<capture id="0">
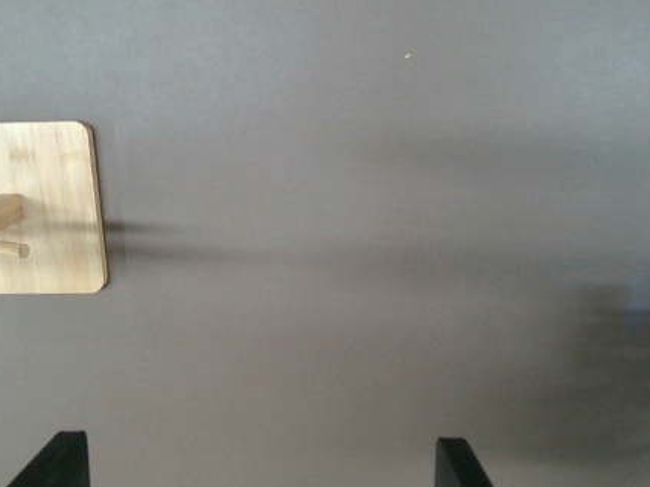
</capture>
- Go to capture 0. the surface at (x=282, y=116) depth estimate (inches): 20.7
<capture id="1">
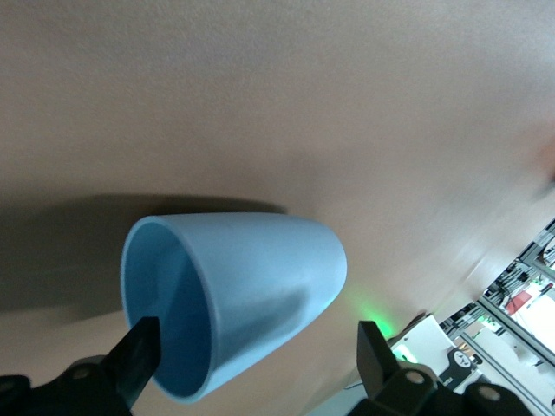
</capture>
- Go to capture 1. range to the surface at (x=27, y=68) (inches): 3.9
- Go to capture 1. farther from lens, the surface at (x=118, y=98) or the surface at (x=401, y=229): surface at (x=401, y=229)
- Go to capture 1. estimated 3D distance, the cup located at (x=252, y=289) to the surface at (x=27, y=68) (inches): 4.0
